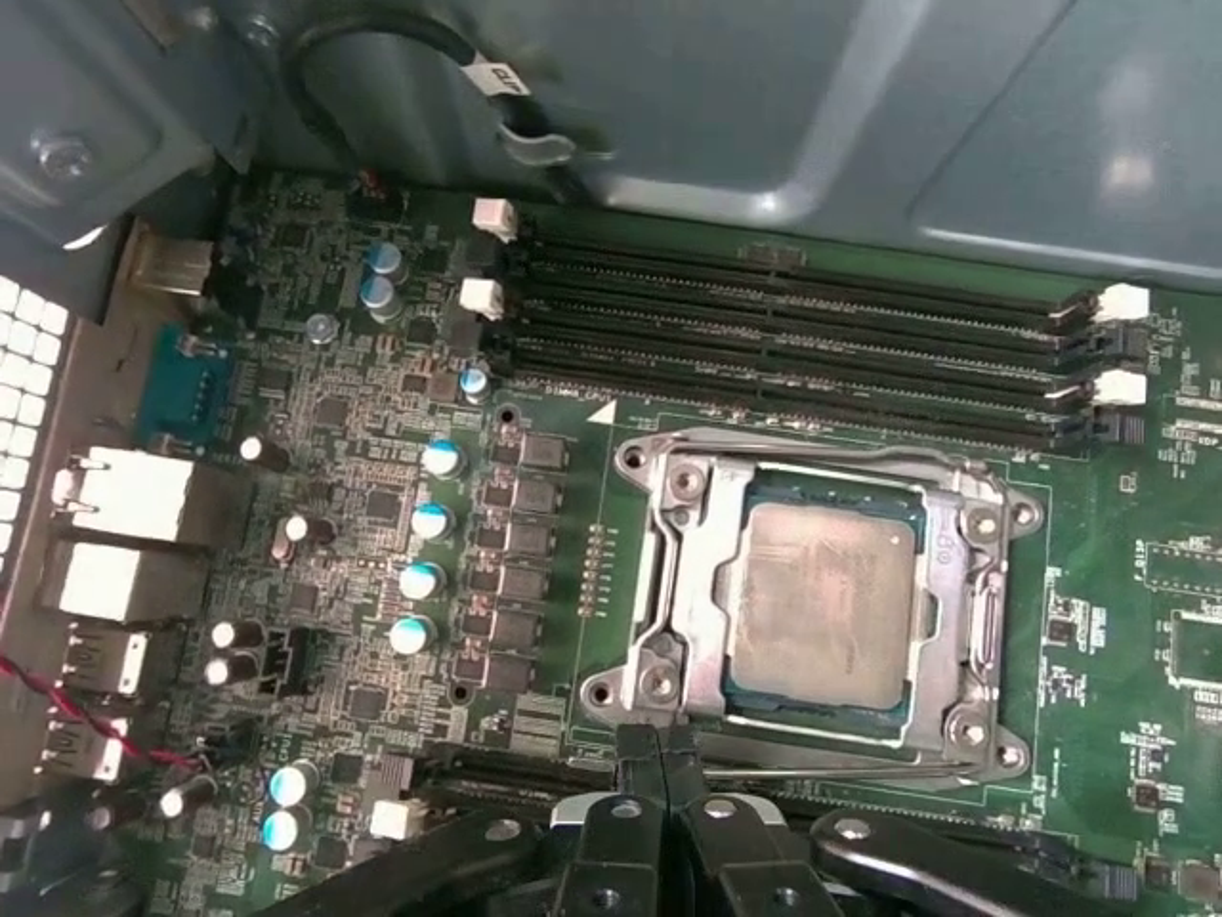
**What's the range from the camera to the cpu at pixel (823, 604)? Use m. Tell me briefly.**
0.171 m.

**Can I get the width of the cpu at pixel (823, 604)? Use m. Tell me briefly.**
0.039 m, roughly.

